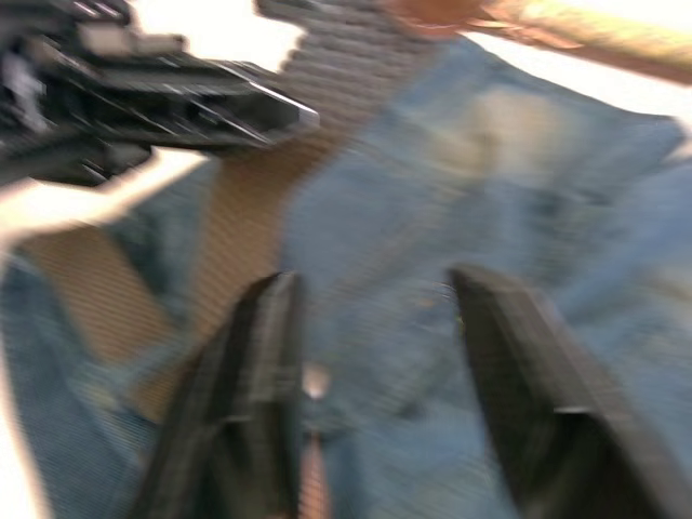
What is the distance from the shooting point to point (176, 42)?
15.0 cm

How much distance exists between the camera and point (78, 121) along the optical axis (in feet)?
0.48

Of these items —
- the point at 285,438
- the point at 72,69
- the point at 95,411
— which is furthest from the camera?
the point at 95,411

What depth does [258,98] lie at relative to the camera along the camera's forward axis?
0.14 m

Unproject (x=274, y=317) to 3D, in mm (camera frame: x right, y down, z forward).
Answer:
(-11, 10, 72)

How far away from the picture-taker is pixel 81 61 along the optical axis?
13.7cm

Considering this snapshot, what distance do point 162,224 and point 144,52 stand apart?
4.79 inches

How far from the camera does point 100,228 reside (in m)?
0.23

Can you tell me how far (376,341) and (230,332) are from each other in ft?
0.49

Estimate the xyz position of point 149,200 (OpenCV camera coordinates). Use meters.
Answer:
(-0.116, -0.035, 0.257)

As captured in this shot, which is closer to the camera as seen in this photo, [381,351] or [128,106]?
[128,106]

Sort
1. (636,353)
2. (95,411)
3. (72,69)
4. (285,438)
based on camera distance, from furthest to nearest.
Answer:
1. (636,353)
2. (95,411)
3. (72,69)
4. (285,438)

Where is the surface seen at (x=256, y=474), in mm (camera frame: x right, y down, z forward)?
(-12, 31, 61)

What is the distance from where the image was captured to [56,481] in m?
0.16

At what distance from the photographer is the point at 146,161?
7.10 inches

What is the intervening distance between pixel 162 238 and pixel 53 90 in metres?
0.11

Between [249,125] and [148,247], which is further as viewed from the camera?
[148,247]

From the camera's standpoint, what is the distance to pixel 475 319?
0.08m

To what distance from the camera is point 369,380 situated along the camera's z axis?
0.658 ft

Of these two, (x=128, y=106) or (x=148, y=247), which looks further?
(x=148, y=247)

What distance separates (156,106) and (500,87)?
1.159ft

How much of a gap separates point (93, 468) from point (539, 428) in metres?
0.17
